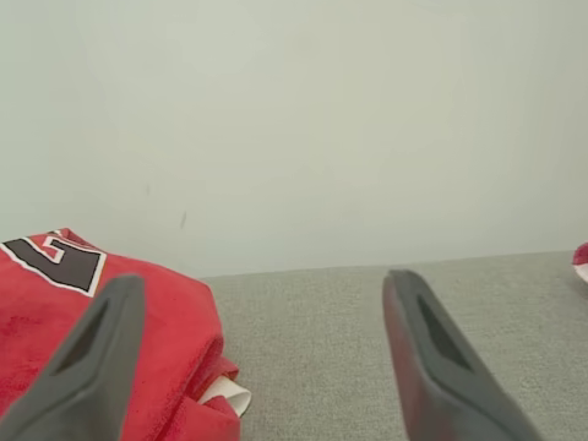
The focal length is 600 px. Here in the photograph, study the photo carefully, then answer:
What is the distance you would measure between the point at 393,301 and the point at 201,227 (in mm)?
553

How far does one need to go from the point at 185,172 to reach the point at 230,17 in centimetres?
15.7

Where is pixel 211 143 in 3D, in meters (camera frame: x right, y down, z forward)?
(-0.084, -0.078, 0.616)

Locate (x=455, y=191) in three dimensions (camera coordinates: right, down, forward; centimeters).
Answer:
(16.7, -3.0, 62.6)

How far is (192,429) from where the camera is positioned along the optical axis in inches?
9.65

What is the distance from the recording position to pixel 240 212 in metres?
0.637

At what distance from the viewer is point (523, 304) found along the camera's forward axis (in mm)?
399

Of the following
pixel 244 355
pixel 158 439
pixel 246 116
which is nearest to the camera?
pixel 158 439

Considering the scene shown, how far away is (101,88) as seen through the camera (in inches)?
23.64

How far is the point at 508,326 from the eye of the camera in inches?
14.55

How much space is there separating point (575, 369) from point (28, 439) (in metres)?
0.319

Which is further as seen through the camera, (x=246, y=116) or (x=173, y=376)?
(x=246, y=116)

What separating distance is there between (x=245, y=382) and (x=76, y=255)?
0.117 m

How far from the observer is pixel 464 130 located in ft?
1.995

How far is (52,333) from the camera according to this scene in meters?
0.234

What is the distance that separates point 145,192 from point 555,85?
42.5 cm

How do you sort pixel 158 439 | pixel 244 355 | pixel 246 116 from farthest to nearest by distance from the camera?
1. pixel 246 116
2. pixel 244 355
3. pixel 158 439

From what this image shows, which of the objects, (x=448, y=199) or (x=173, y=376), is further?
(x=448, y=199)

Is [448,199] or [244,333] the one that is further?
[448,199]

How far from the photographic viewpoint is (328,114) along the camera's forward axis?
605 mm

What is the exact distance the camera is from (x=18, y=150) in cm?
61.9

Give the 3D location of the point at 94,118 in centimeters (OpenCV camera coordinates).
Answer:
(-20.1, -10.3, 60.9)

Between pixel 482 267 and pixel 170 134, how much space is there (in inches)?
13.12
